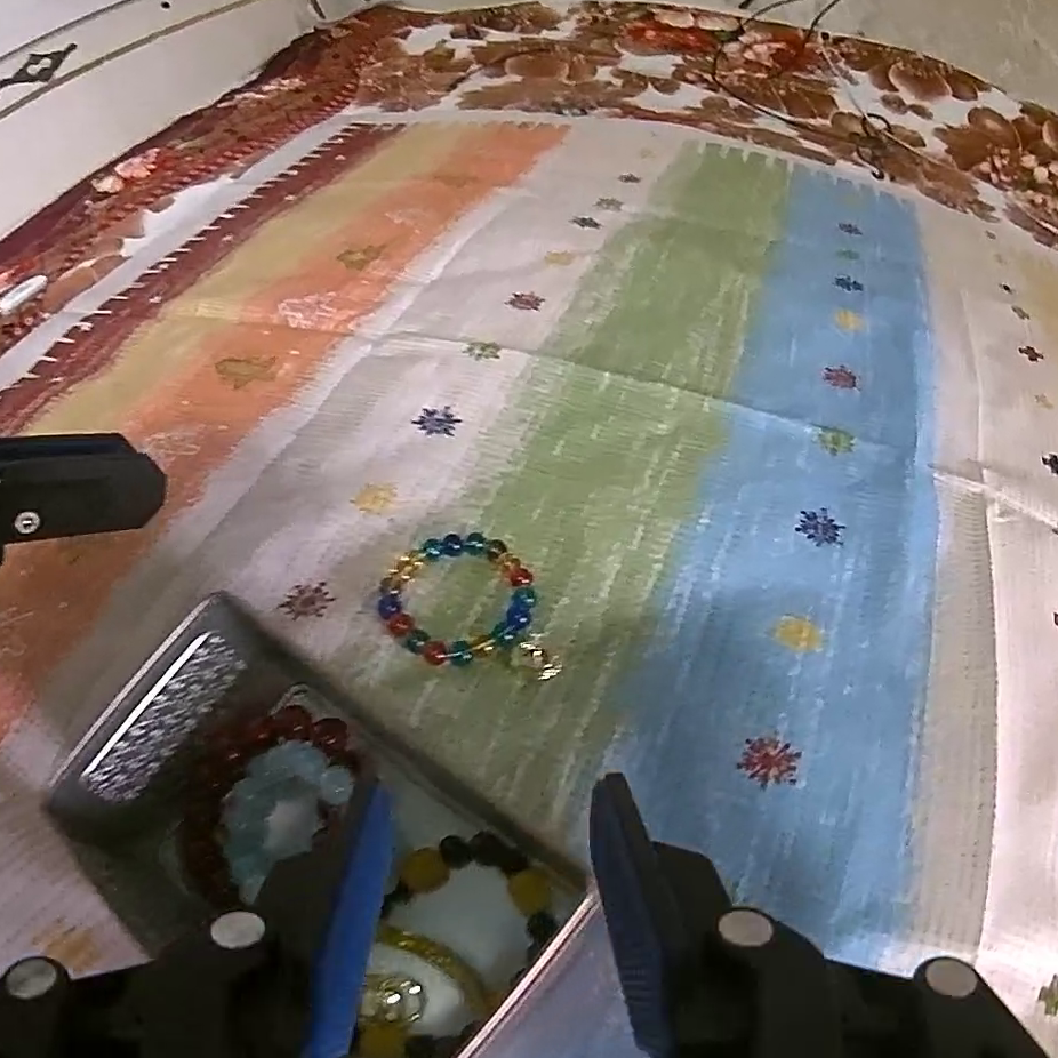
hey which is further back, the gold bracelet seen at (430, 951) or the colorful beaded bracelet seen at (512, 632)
colorful beaded bracelet
